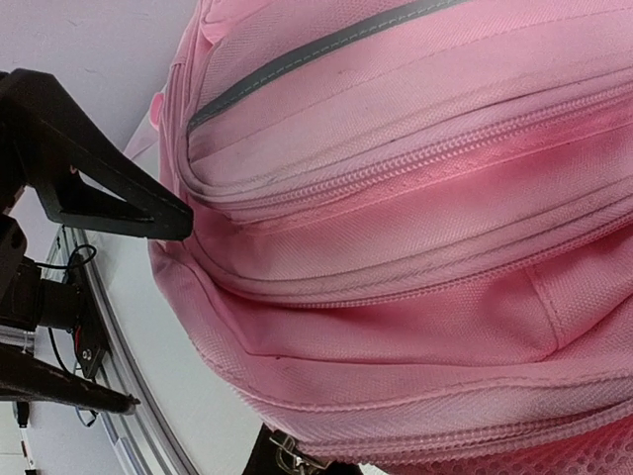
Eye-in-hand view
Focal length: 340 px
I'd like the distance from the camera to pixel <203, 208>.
Depth: 12.2 centimetres.
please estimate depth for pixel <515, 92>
About 6.7 centimetres from the camera.
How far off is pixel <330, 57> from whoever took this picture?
Pixel <330, 57> sits about 9.7 centimetres away.
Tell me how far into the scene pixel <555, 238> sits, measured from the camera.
It's 6.6 centimetres away.
